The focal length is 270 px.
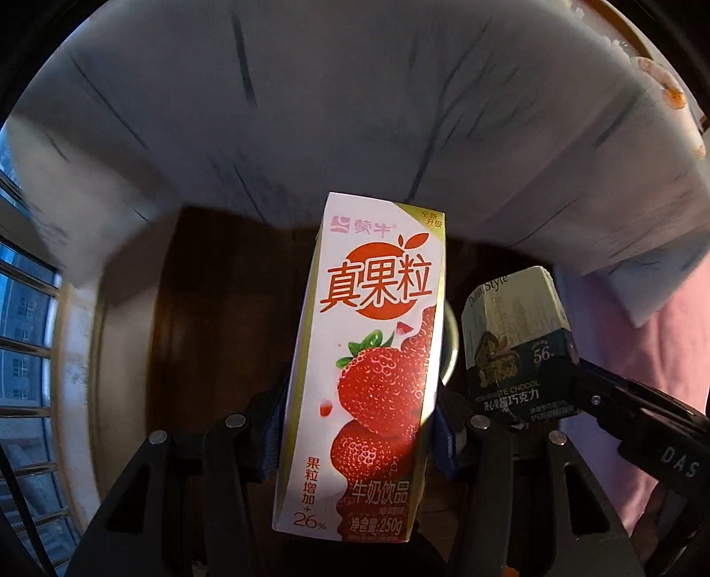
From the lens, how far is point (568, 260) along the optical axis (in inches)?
8.42

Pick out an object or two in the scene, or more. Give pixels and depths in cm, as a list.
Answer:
- tall pink-and-white strawberry milk carton (368,369): 8.6 cm

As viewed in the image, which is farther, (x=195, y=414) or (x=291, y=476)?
(x=195, y=414)

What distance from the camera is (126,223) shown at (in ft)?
0.533

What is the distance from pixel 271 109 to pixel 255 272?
604mm

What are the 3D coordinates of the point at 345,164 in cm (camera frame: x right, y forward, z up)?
(-0.4, 12.9, 6.9)

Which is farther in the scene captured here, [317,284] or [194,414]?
[194,414]

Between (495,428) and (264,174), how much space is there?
0.518 ft

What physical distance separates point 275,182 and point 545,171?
0.504 ft

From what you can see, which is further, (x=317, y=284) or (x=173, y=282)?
(x=173, y=282)

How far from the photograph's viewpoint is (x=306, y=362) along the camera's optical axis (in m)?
0.085

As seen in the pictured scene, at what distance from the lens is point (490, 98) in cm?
7.8

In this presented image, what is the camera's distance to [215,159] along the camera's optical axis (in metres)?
0.119

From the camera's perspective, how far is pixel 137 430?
444mm

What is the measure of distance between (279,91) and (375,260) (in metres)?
0.079

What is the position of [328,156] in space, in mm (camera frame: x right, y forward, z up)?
(-12, 123, 71)

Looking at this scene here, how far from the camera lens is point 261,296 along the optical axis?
64.5 centimetres

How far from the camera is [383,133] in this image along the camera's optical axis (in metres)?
0.106
